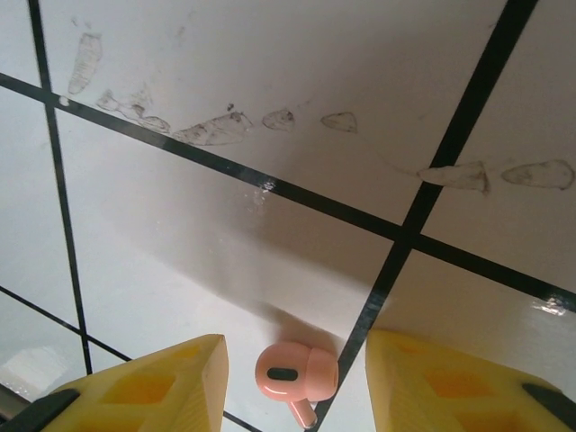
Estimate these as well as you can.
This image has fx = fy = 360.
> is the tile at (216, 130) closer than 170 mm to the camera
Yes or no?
Yes.
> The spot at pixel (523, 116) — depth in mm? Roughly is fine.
Approximately 58 mm.
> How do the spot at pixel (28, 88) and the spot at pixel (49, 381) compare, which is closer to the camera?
The spot at pixel (28, 88).
